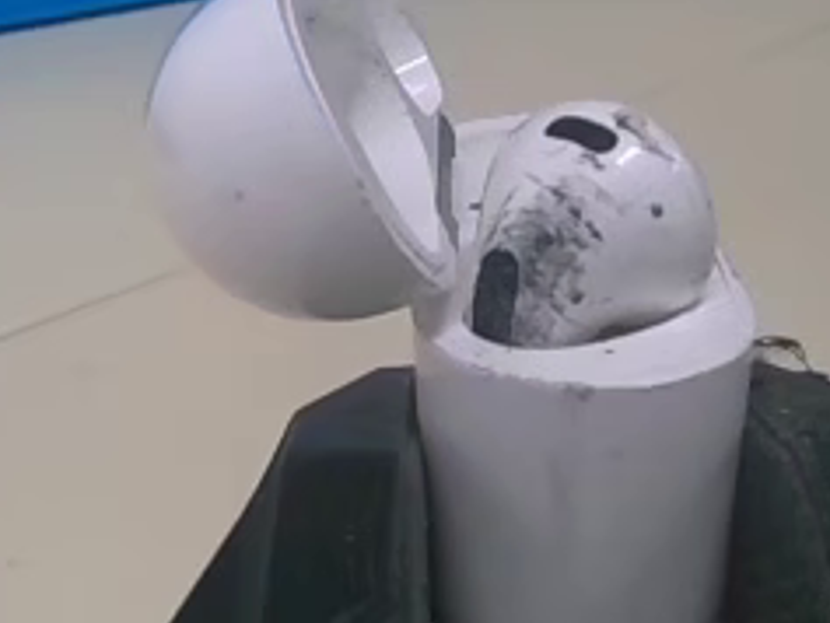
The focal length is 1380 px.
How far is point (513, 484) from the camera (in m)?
0.077
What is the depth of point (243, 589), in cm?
6.9
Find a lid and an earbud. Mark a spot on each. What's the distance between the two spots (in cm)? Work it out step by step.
Lid: pixel (302, 141), depth ~ 7.1 cm
Earbud: pixel (600, 229), depth ~ 7.5 cm
Gap across the image ~ 1.6 cm
Depth gap = 7.5 - 7.1 = 0.4 cm
Distance = sqrt(gap across the image**2 + depth gap**2) = sqrt(1.6**2 + 0.4**2) = 1.6 cm
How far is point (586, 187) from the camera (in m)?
0.075
